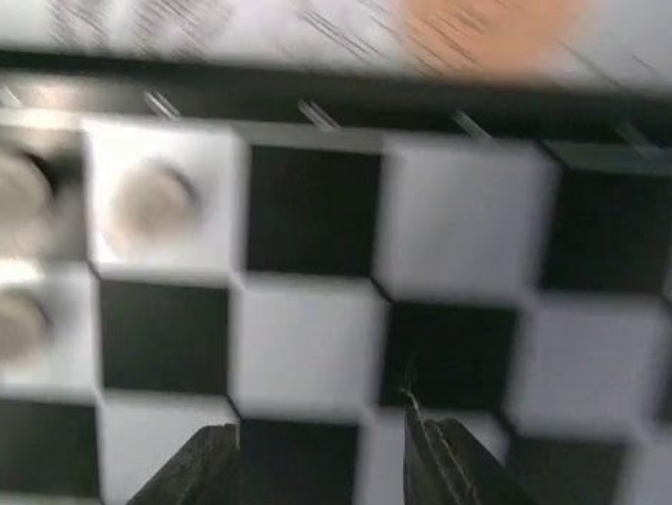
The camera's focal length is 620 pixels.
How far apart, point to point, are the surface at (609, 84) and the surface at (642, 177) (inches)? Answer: 0.9 inches.
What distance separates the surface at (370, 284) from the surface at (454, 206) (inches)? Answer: 1.0 inches.
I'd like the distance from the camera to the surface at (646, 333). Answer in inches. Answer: 5.6 inches.
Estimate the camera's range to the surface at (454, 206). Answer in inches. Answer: 5.2 inches.
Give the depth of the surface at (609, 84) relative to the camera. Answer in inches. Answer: 5.5 inches.
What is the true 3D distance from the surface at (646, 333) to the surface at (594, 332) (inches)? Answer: 0.5 inches.
